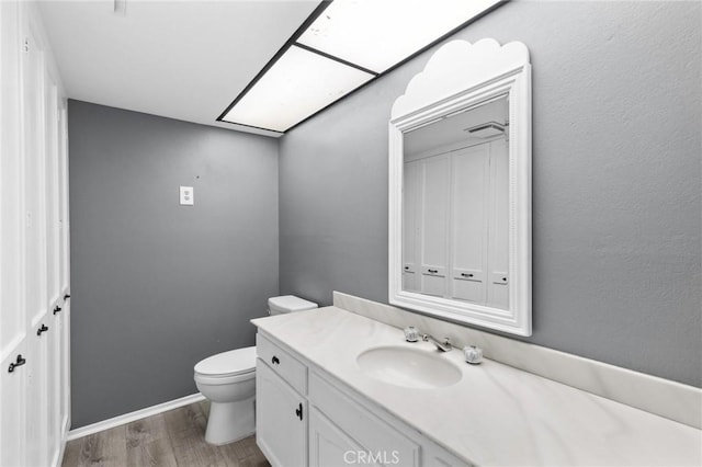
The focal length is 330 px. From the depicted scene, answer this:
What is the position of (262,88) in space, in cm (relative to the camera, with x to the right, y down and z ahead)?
(-54, -89, 202)

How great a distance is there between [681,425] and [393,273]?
110cm

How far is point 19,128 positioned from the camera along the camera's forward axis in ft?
3.45

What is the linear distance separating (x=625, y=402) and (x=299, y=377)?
1.12m

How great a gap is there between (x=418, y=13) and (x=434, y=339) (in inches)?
53.1

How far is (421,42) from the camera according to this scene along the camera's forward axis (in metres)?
1.49

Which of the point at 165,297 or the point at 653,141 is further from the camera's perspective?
the point at 165,297

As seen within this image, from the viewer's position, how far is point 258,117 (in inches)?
97.3

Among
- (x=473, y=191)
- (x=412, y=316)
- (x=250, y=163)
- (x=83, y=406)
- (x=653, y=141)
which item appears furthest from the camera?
(x=250, y=163)

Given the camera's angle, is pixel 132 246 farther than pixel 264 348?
Yes

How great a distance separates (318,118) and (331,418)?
1909 mm

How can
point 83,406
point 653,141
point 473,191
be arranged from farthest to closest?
point 83,406, point 473,191, point 653,141

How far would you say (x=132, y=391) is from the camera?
234 centimetres

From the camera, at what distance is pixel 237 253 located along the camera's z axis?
2.78 metres

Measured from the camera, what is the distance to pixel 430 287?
60.2 inches

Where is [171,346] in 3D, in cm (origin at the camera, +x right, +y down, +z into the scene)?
(-137, 86, 249)

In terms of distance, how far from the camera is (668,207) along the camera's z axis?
87 centimetres

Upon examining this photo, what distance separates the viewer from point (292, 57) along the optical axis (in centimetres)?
166

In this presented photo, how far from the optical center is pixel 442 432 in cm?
81

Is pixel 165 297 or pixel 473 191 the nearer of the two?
pixel 473 191

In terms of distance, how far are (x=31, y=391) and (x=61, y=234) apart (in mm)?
1070

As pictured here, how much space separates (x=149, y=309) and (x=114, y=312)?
210 mm

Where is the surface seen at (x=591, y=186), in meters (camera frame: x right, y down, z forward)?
(0.74, -0.14, 1.01)
